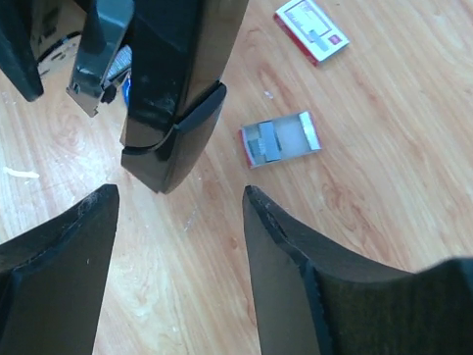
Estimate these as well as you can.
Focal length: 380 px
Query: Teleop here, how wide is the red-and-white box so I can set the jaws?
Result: 4.3 cm
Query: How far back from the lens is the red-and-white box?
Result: 37.7 cm
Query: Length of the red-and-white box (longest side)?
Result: 7.0 cm
